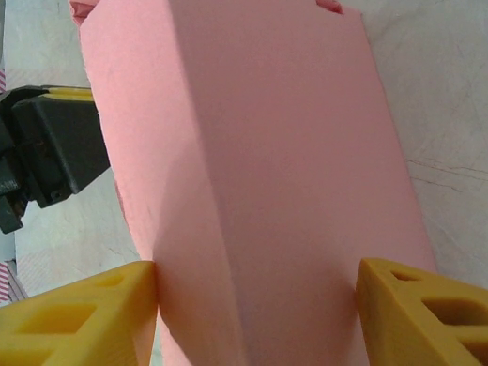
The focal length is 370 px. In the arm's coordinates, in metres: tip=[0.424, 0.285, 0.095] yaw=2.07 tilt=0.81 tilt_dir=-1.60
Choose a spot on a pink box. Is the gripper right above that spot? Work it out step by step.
Pink box: pixel (261, 173)
Where the gripper would land: (257, 281)
Offset right in the image ~ 0.006 m
Offset up in the image ~ 0.029 m
Image right, in the arm's axes = (cos(yaw), sin(yaw)) = (cos(2.07), sin(2.07)) = (-0.479, 0.878)
Image up, in the arm's axes = (-sin(yaw), cos(yaw)) = (-0.878, -0.479)
Move = offset right * image right + offset up * image up = 0.006 * (-0.479, 0.878) + 0.029 * (-0.878, -0.479) = (-0.028, -0.009) m
Target = tip + move = (0.424, 0.285) + (-0.028, -0.009) = (0.396, 0.276) m
Length of the move = sqrt((-0.028)**2 + (-0.009)**2) = 0.029 m
Lined up (within 0.02 m)? 0.029 >= 0.02, so no
